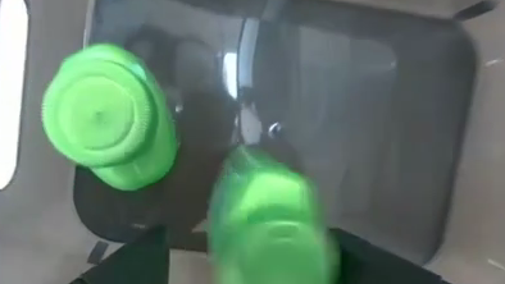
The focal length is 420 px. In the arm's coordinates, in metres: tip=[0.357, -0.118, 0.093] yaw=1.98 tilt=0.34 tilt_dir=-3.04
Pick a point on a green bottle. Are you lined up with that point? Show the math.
Green bottle: pixel (273, 251)
Spot straight below the gripper: (248, 244)
Gap right in the picture ~ 0.002 m
Gap up in the picture ~ 0.002 m
Picture right, in the arm's axes = (cos(yaw), sin(yaw)) = (cos(1.98), sin(1.98)) = (-0.398, 0.917)
Picture up, in the arm's axes = (-sin(yaw), cos(yaw)) = (-0.917, -0.398)
Move = gap right * picture right + gap up * picture up = 0.002 * (-0.398, 0.917) + 0.002 * (-0.917, -0.398) = (-0.003, 0.001) m
Target = tip + move = (0.357, -0.118) + (-0.003, 0.001) = (0.354, -0.117) m
Distance to move = sqrt((-0.003)**2 + 0.001**2) = 0.003 m
Lined up (within 0.02 m)? 0.003 < 0.02, so yes
